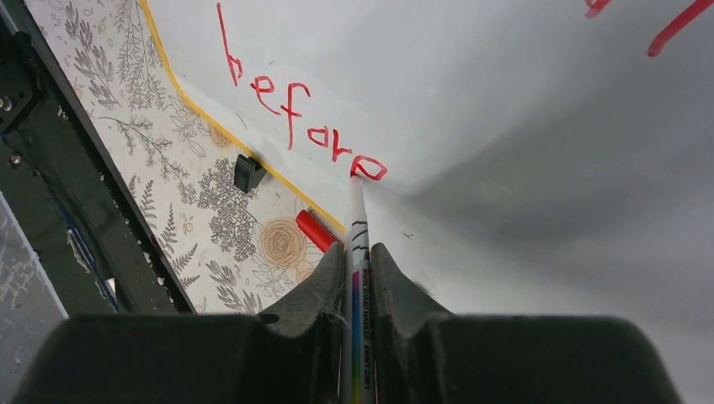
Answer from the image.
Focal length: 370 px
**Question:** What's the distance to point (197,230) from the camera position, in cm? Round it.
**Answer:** 31 centimetres

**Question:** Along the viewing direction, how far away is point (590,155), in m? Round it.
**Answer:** 0.10 metres

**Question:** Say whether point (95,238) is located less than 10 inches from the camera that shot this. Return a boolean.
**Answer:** false

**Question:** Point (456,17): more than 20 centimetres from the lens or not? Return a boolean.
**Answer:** false

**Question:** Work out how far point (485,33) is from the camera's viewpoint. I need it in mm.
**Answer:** 98 millimetres

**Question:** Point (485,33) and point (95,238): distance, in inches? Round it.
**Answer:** 15 inches

